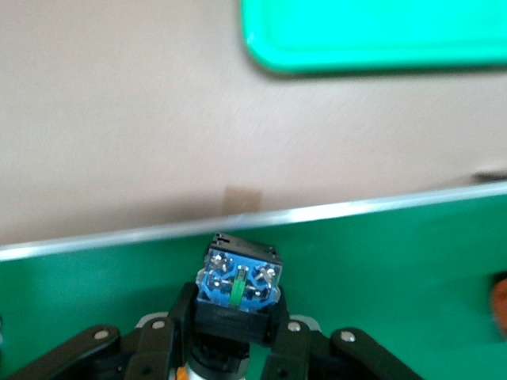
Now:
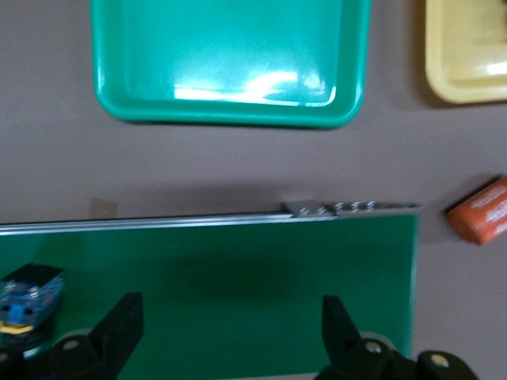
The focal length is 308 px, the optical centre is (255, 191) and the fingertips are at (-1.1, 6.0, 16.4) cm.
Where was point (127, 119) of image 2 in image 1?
[281, 72]
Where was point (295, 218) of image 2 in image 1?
out of view
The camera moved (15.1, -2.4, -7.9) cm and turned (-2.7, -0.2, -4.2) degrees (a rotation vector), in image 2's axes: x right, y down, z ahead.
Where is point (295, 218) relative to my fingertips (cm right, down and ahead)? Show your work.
In image 1: out of view, so can't triangulate
Estimated depth ≈ 26.3 cm
Right of the camera = (x - centre x) · depth / focal length = (295 - 255) · 26.3 / 308 = 3.4 cm
Down from the camera = (y - centre y) · depth / focal length = (218 - 191) · 26.3 / 308 = 2.3 cm
Offset = (right, down, depth) - fingertips = (3.4, 2.3, 26.3) - (-1.1, 6.0, 16.4) = (4.5, -3.7, 9.9) cm
Between the fingers? no
